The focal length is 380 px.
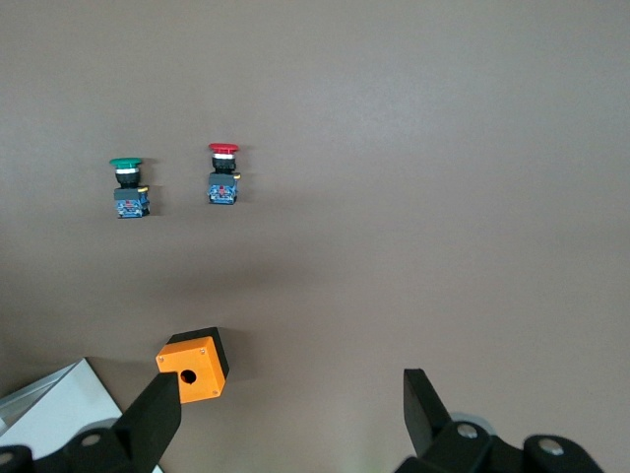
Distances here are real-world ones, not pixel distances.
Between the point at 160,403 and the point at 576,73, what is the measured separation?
23.69 inches

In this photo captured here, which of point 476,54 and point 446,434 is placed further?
point 476,54

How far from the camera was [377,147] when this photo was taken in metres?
0.514

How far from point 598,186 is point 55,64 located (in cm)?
74.7

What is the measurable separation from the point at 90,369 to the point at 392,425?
18.87 inches

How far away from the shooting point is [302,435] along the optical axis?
0.615 m

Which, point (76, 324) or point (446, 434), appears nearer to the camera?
point (446, 434)

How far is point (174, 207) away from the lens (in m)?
0.530

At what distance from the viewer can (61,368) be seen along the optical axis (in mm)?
581

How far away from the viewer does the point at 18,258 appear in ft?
1.779

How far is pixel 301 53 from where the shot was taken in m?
0.486

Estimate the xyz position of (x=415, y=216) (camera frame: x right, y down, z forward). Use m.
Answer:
(0.139, -0.031, 0.536)

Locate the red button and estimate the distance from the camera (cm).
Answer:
[222, 176], 49.4 cm

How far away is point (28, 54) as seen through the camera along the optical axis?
1.583 feet

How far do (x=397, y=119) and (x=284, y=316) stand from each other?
12.64 inches

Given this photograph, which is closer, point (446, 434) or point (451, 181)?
point (446, 434)

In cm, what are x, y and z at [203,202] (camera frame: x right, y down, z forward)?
(-15.8, -4.9, 52.9)

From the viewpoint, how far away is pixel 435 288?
560mm
